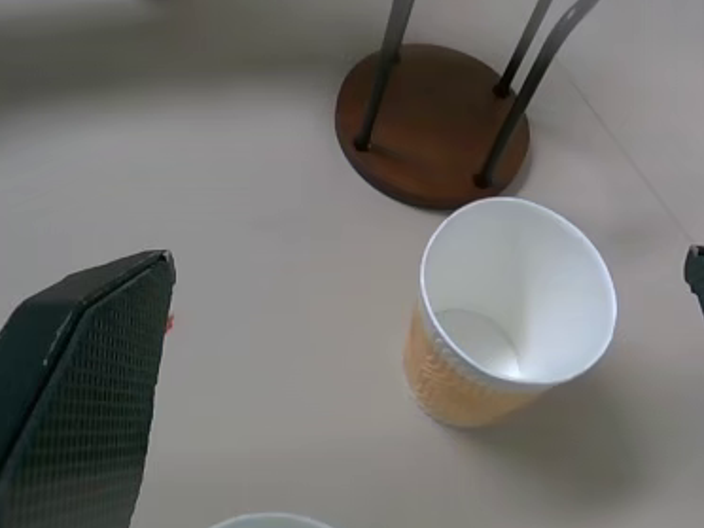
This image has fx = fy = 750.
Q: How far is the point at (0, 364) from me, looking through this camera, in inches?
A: 2.8 inches
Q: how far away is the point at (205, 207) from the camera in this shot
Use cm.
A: 35.5 centimetres
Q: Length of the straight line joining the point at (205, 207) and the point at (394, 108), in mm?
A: 112 millimetres
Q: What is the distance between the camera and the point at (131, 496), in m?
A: 0.087 metres
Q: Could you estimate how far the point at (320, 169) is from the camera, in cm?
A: 37.5 centimetres
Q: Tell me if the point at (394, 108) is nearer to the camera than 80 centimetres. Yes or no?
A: yes
